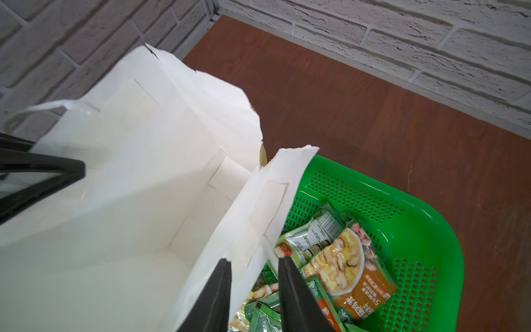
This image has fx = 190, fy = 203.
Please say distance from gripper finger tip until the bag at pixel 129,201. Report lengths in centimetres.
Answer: 21.5 centimetres
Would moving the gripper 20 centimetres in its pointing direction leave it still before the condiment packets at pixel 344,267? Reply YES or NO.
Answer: NO
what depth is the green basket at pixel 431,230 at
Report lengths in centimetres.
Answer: 25.3 centimetres
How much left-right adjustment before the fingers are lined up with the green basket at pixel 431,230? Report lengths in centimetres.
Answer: Right 23.4 centimetres
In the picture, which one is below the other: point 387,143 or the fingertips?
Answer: The fingertips
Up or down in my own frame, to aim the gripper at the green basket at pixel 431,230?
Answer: Down
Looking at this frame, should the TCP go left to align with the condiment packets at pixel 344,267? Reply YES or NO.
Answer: NO
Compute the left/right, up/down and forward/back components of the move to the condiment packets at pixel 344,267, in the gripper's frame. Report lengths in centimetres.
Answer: Right 13.4 centimetres / down 17.5 centimetres / forward 13.0 centimetres
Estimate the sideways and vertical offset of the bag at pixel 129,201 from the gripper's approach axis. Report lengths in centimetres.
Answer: Left 16.4 centimetres / down 5.7 centimetres
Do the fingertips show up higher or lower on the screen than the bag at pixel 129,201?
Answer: Lower
